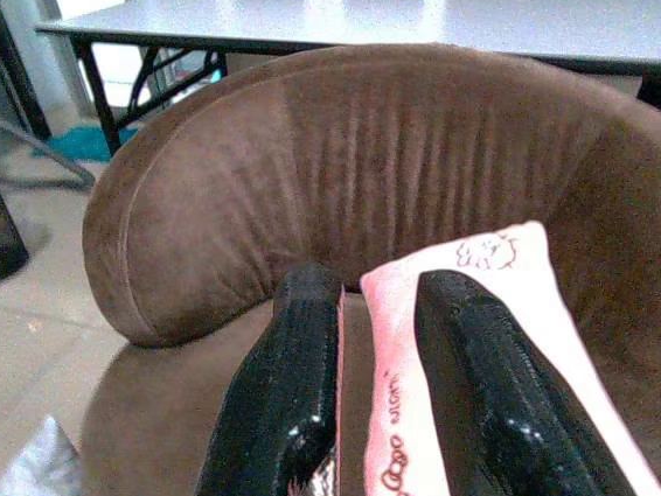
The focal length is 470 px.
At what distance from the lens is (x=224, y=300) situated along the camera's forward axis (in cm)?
70.9

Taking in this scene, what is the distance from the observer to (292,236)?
73.1cm

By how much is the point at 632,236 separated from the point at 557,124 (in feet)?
0.587

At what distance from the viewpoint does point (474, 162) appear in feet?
2.162

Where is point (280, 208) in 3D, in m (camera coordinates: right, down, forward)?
(-0.074, -0.059, 0.713)

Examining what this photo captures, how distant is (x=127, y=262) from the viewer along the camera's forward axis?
61.1 cm

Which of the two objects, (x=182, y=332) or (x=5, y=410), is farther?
(x=5, y=410)

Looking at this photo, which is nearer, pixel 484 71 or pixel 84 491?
pixel 84 491

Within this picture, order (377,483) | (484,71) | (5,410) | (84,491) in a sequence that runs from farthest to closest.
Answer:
(5,410) > (484,71) > (84,491) > (377,483)

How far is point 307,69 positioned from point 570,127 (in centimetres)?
37.8

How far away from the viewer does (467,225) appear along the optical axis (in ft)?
2.206

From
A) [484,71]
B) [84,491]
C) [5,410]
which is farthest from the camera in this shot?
[5,410]

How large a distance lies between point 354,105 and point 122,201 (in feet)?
1.132

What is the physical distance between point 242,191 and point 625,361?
0.517 meters

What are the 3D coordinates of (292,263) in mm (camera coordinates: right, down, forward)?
(-59, 24, 747)

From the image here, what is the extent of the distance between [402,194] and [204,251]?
292mm

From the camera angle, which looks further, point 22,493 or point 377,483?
point 22,493

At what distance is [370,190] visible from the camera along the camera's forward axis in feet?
2.309

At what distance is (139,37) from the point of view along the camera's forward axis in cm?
92.3

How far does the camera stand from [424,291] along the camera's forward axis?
94mm

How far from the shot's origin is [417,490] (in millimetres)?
408

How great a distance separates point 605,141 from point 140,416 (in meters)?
0.669

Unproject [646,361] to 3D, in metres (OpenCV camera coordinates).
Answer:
(0.325, 0.117, 0.481)
